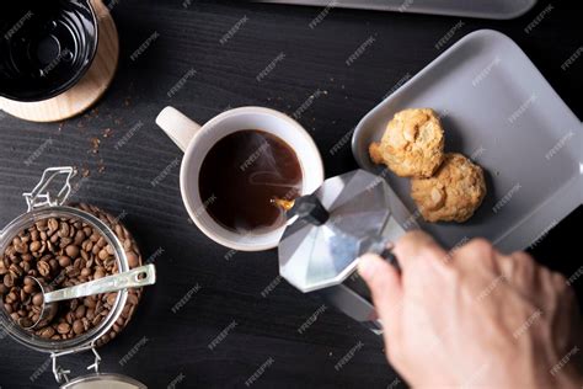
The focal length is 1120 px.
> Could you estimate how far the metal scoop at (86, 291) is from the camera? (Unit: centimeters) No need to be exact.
71cm
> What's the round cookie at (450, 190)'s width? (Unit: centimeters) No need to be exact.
5cm
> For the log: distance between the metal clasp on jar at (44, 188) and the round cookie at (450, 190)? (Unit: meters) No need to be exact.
0.28m
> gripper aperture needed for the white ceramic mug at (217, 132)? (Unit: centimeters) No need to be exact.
9cm
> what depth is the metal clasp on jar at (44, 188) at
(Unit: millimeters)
765mm
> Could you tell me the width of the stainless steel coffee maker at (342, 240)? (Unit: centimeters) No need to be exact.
8cm
